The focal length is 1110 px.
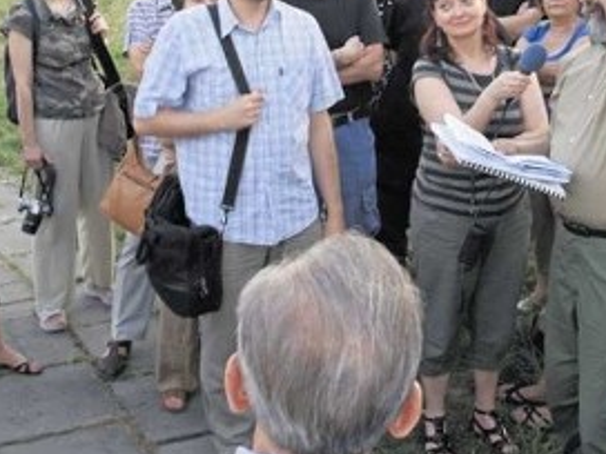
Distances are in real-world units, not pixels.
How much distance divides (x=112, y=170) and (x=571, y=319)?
8.35ft

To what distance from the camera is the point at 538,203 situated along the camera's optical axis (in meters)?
4.82

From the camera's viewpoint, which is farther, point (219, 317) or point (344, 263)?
point (219, 317)

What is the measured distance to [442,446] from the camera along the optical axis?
13.2ft

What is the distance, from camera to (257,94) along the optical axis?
3661 mm

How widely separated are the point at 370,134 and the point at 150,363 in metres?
1.37

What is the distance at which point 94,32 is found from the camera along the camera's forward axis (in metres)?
4.91

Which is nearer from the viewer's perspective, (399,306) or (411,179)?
(399,306)

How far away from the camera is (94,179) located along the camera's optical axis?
5089mm

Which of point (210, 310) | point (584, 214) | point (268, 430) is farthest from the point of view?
point (210, 310)

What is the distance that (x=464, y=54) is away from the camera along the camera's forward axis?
390cm

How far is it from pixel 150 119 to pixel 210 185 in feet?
0.99

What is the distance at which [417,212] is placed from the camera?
3935mm

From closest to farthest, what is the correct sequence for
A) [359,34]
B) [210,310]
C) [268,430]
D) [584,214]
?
[268,430] < [584,214] < [210,310] < [359,34]

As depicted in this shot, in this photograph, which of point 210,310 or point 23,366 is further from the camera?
point 23,366

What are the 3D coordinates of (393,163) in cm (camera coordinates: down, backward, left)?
(-28, -479, -39)

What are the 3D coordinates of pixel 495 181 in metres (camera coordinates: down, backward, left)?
(-0.16, -3.83, -0.67)

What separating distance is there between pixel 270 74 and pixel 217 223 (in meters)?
0.53

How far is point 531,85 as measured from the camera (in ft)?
12.5

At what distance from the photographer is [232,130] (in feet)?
12.0

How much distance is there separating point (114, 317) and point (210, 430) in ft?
2.72

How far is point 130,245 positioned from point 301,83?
141 cm

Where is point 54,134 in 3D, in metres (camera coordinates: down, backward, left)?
(-0.41, -4.91, 1.09)
